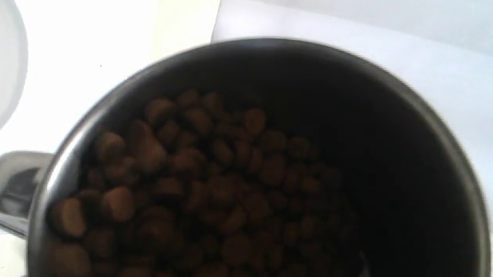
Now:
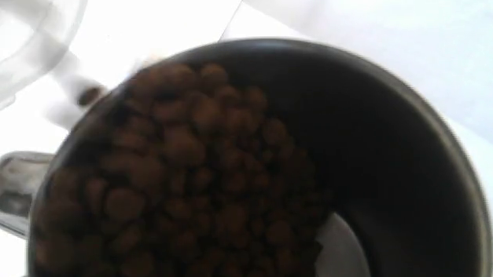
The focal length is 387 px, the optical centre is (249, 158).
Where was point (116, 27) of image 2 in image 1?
[106, 55]
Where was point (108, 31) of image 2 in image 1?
[99, 62]
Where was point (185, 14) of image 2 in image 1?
[170, 23]
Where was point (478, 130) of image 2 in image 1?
out of view
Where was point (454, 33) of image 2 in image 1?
out of view
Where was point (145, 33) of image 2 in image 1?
[136, 53]
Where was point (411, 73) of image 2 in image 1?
[411, 13]
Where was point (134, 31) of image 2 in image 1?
[125, 55]
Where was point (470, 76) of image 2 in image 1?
out of view
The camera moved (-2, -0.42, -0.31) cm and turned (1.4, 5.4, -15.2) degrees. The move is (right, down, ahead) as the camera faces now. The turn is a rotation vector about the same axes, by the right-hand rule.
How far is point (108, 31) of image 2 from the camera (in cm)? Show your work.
In image 1: (99, 62)
Lens distortion: small
Without the rotation = (99, 62) rotated by (-1.4, -5.4, 15.2) degrees = (88, 26)
Disparity in x = 88 - 108 = -20 px
Pixels from centre = 88 - 249 = -161 px
Depth = (focal length · move right - pixels from centre · move ahead) / disparity = (387 · (-2) - (-161) · (-0.31)) / (-20) = (-774 - 49.91) / (-20) = -823.91 / (-20) = 41.2 cm
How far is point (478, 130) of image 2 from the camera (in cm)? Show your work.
In image 1: out of view, so can't triangulate
Estimated depth ≈ 52.5 cm
